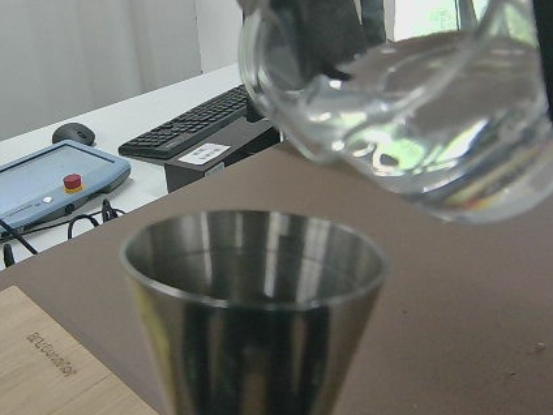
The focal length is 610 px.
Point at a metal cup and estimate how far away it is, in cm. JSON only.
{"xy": [239, 328], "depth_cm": 9.1}
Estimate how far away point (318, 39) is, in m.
0.13
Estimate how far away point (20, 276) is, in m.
0.63
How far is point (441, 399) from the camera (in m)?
0.42
